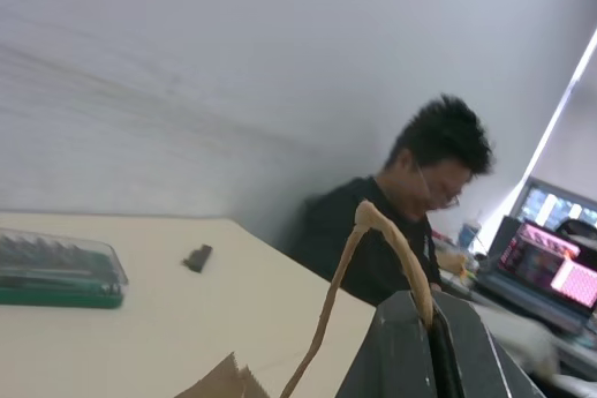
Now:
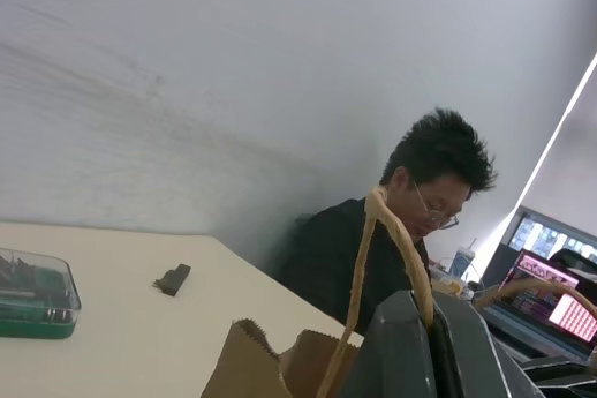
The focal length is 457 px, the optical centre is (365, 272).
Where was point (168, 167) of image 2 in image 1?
[187, 158]
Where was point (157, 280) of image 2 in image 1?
[184, 259]
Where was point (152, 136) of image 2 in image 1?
[172, 130]
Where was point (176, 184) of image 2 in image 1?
[195, 172]
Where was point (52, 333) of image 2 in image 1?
[107, 304]
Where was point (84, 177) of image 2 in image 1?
[115, 170]
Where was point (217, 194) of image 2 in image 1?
[232, 180]
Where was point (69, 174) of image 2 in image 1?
[102, 169]
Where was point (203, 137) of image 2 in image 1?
[217, 128]
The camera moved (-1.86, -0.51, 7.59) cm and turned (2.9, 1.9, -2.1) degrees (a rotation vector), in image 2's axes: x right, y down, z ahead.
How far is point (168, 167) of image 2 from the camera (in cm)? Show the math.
Match in image 1: (187, 158)
Lens distortion: small
Corrected for the turn = (187, 158) rotated by (-2.9, -1.9, 2.1) degrees = (175, 174)
Disparity in x = 175 - 168 = 7 px, too small to triangulate
Depth ≈ 77.8 cm
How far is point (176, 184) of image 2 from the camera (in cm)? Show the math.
Match in image 1: (195, 172)
Lens distortion: small
Corrected for the turn = (195, 172) rotated by (-2.9, -1.9, 2.1) degrees = (183, 188)
Disparity in x = 183 - 176 = 7 px, too small to triangulate
Depth ≈ 80.7 cm
